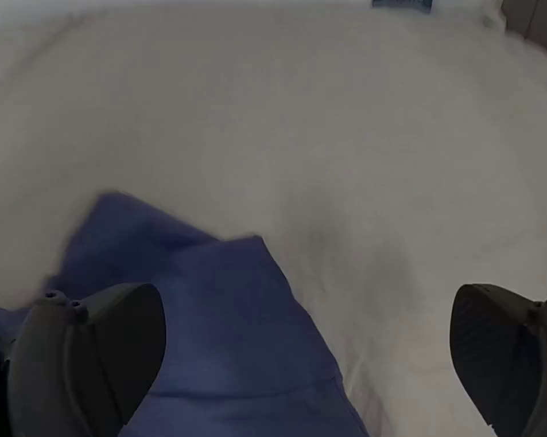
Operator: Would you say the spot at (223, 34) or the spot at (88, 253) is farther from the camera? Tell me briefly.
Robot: The spot at (223, 34) is further.
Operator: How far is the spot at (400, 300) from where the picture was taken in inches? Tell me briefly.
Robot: Somewhere near 8.7 inches.
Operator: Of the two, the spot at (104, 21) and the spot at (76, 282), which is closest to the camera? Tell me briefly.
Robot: Should be the spot at (76, 282).
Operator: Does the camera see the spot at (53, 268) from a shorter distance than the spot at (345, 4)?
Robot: Yes
